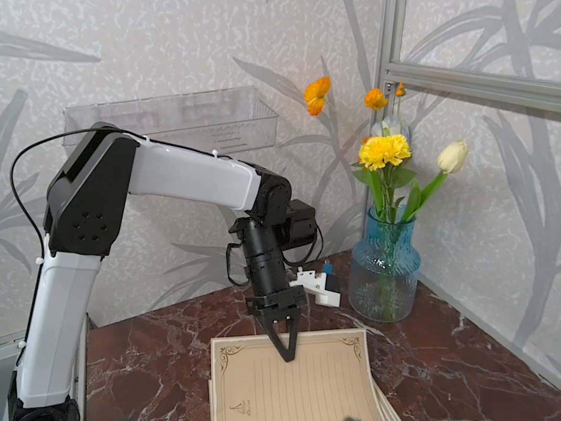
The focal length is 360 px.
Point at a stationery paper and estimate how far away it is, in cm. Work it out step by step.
Pixel: (281, 405)
Endpoints: (213, 417), (374, 390)
Span in pixels = √((374 − 213)² + (417 − 390)²) = 163 px
True span ≈ 25.7 cm
Distance = focal length × true span ÷ span in pixels = 360 × 25.7 ÷ 163 = 56.8 cm
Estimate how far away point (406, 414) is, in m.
0.533
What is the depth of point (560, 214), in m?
0.527
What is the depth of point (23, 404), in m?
0.417
